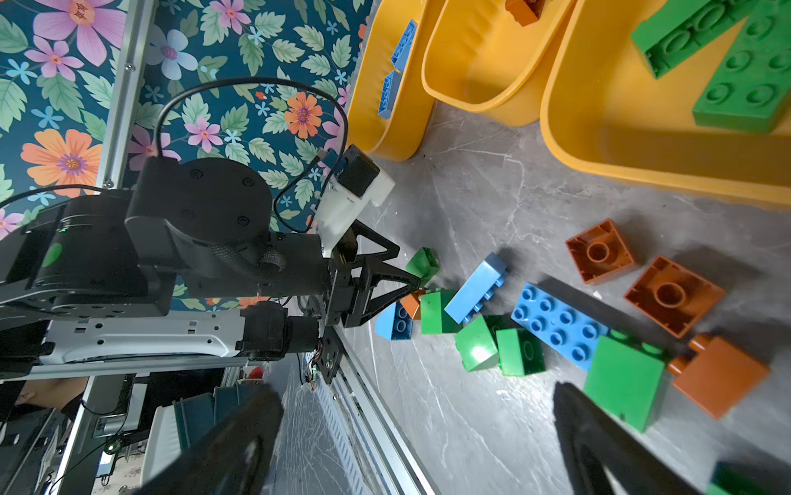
[request] A robot computes the horizontal offset from the green lego seen at x=688, y=23 to the blue brick seen at x=567, y=328 in image pixels, with x increasing rightward. Is that offset negative or positive?
[reply] negative
[request] From this camera angle, which side of the green lego seen at x=688, y=23 should you avoid searching to find the blue brick seen at x=567, y=328: left or right?
[reply] right
[request] Would a line sliding down from the top of the photo reach the blue brick seen at x=567, y=328 before the green lego seen at x=688, y=23?
[reply] no
